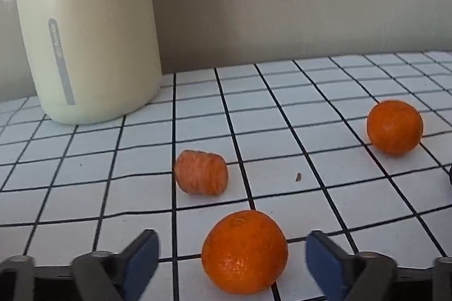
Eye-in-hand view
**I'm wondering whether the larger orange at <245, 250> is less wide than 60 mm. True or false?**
true

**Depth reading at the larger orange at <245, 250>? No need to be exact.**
Looks like 155 mm.

